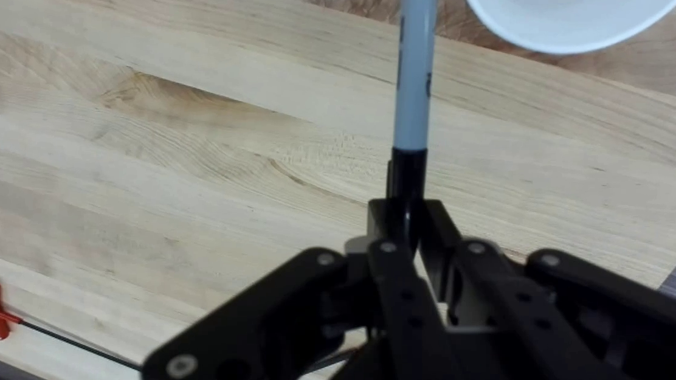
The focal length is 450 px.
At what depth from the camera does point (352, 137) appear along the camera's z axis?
348 millimetres

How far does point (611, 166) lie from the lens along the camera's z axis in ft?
1.01

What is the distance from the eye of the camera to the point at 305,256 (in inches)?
4.76

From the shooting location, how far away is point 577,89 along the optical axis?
29.1 centimetres

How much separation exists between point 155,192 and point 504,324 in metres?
0.40

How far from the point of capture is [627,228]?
328 millimetres

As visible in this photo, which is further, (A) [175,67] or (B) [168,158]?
(B) [168,158]

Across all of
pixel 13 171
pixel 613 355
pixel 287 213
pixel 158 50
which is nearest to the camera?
pixel 613 355

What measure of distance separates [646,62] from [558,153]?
0.241 ft

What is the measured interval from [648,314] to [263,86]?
0.972 feet

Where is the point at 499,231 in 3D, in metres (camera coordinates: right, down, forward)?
(0.127, 0.033, 0.356)

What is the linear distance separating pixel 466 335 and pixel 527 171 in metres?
0.26

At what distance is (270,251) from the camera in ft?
1.41

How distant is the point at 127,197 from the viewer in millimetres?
443

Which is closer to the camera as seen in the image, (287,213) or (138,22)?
(138,22)

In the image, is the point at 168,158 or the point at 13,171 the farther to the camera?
the point at 13,171

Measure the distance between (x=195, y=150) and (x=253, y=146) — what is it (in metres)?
0.06

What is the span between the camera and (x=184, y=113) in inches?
14.82

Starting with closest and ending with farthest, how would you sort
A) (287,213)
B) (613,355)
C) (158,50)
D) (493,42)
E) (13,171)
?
(613,355)
(493,42)
(158,50)
(287,213)
(13,171)

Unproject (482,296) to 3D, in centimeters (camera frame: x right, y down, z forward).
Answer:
(3.4, 2.5, 10.7)

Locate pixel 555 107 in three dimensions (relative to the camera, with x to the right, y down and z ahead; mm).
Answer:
(145, -55, 300)

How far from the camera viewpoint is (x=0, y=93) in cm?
41.8

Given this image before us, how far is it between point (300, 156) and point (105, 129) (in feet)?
0.62
